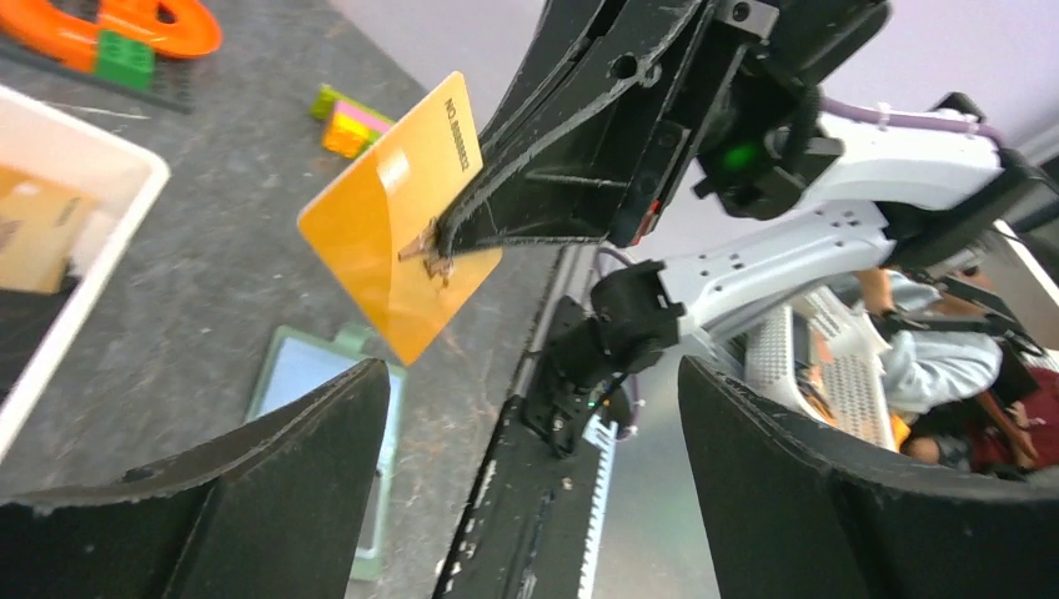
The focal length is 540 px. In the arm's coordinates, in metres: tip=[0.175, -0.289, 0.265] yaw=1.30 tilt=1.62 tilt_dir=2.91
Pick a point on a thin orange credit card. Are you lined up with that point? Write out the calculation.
Thin orange credit card: at (401, 214)
Going straight down, the gripper lands at: (254, 583)
Offset right in the image: about -0.047 m, after correcting for the viewing angle (in raw pixels, the point is right of the landing spot)
Offset up in the image: about 0.026 m
Image right, in the arm's axes = (cos(yaw), sin(yaw)) = (cos(1.30), sin(1.30)) = (0.267, 0.964)
Image up, in the arm's axes = (-sin(yaw), cos(yaw)) = (-0.964, 0.267)
Move = offset right * image right + offset up * image up = -0.047 * (0.267, 0.964) + 0.026 * (-0.964, 0.267) = (-0.038, -0.038) m
Target = tip + move = (0.175, -0.289) + (-0.038, -0.038) = (0.137, -0.327) m
Length of the move = sqrt((-0.038)^2 + (-0.038)^2) = 0.054 m
Lined up (within 0.02 m)? 0.054 >= 0.02, so no
